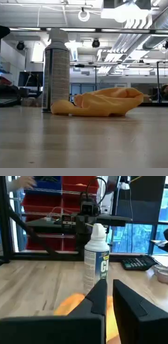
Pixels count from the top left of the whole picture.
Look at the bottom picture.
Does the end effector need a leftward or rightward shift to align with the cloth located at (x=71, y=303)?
Left.

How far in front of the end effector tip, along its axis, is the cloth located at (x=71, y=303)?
20.7 centimeters.

